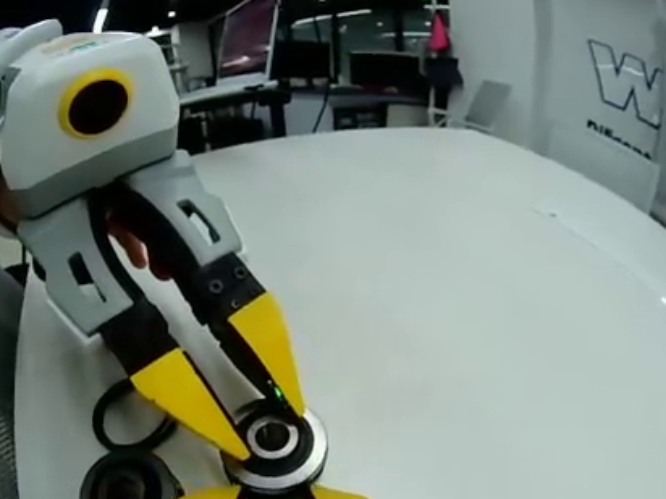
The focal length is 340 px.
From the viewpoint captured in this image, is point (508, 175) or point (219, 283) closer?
point (219, 283)

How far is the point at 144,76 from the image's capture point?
0.300 ft

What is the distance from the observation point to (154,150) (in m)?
0.119

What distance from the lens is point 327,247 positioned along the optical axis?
274 mm

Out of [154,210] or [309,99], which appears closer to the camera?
[154,210]

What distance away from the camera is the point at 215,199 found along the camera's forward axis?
0.139 meters

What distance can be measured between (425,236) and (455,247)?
0.029m

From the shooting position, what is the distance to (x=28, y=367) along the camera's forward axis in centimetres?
14.3

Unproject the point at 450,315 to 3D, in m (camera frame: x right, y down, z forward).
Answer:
(0.077, 0.040, 0.211)

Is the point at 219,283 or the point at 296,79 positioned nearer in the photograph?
the point at 219,283

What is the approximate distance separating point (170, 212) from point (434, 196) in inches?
13.29

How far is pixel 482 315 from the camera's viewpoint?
0.213 meters

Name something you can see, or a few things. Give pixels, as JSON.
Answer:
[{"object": "rubber ring", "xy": [101, 422]}]

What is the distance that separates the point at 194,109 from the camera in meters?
0.589

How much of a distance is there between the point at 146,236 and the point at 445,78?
2.501 meters

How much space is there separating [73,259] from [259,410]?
94 millimetres

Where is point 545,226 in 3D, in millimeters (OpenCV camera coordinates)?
(267, -41, 370)

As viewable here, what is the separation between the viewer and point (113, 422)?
0.405 ft
